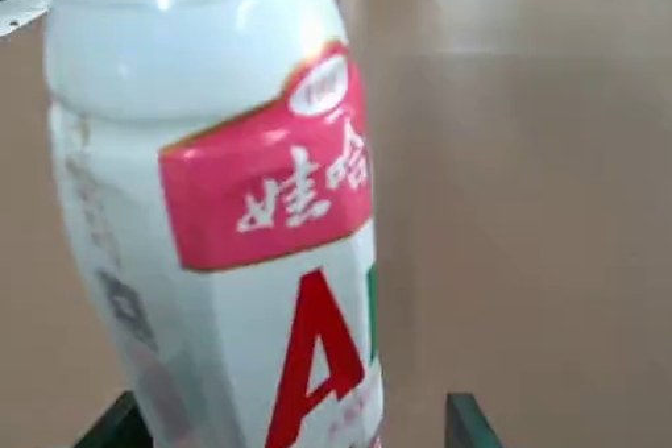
Question: In the tool frame, where vertically is the drink bottle at (222, 240) compared with the gripper's line of pointing? [centimetres] Number only. Positive means down.
Answer: -6.0

Question: What lateral correction lines the TCP up with the drink bottle at (222, 240)? [centimetres] Number only. Count right as positive.
Answer: -0.6

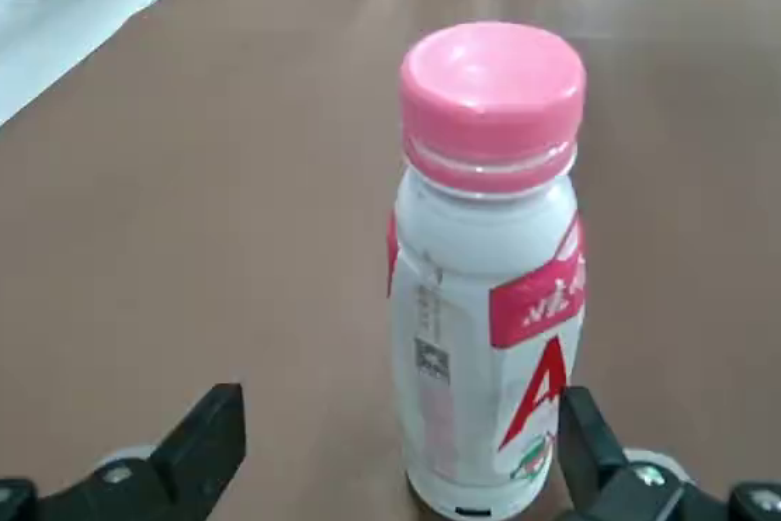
Question: In the tool frame, where vertically is the drink bottle compared with the gripper's line of pointing? [centimetres] Number only. Use signs: + is down.
Answer: -3.1

Question: What lateral correction lines the TCP up with the drink bottle? [centimetres] Number only. Use signs: + is right.
Answer: 2.2

